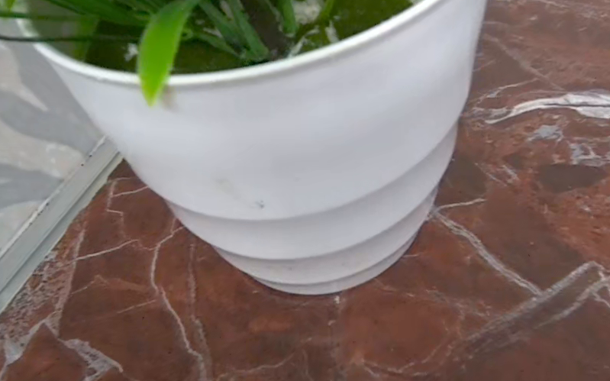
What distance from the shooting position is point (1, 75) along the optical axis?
29.4 centimetres

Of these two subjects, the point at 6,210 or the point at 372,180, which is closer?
the point at 372,180

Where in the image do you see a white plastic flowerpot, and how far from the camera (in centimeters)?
(309, 156), 12.0 centimeters

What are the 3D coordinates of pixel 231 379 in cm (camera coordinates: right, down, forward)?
(-2.5, 6.3, 18.7)

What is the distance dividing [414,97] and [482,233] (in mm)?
101

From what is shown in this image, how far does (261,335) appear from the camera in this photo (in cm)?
19.5

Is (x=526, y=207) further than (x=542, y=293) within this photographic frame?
Yes

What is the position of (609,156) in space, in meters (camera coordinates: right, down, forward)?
(0.131, -0.013, 0.212)

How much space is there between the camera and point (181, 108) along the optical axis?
0.352 ft

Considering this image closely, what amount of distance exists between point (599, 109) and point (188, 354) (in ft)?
0.670

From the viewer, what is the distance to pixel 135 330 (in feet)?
0.681

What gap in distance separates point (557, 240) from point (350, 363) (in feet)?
0.300

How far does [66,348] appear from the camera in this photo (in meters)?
0.209

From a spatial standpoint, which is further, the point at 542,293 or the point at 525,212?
the point at 525,212

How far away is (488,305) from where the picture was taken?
183 mm

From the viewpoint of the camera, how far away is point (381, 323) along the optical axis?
0.188 m

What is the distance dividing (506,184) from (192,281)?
0.137 metres

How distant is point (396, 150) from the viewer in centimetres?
13.2
